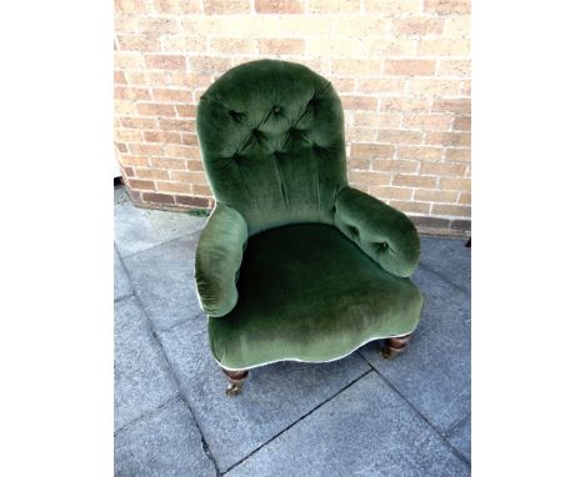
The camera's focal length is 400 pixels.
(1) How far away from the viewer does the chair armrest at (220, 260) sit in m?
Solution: 1.07
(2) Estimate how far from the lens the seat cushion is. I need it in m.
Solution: 1.11
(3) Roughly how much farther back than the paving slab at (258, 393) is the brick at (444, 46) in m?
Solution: 0.24
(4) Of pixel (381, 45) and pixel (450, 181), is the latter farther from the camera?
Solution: Yes.
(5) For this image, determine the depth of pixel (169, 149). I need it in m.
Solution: 2.01
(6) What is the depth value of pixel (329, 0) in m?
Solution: 1.50
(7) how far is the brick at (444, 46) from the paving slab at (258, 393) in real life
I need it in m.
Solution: 1.42
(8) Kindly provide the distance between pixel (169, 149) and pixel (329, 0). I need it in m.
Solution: 1.01
